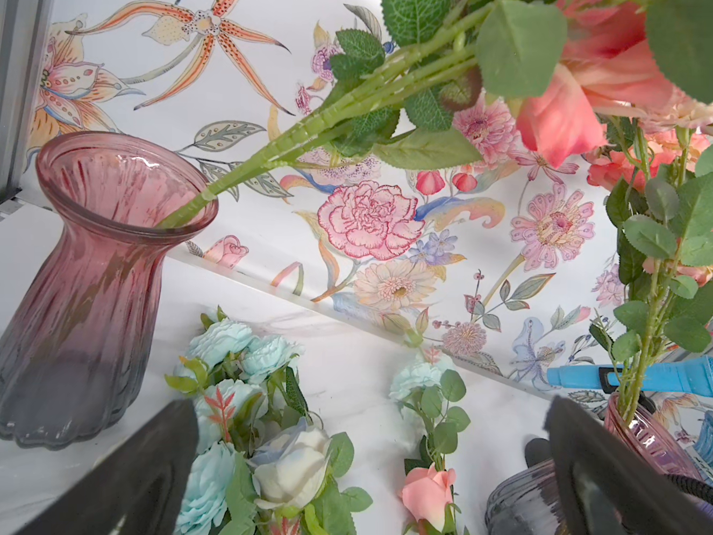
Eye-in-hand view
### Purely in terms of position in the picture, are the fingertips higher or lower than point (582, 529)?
higher

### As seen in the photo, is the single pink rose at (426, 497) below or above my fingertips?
below

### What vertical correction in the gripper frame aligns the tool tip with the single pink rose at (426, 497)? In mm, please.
310 mm down

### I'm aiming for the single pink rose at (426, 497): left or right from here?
right

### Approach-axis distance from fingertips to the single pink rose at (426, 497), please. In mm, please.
approx. 141 mm

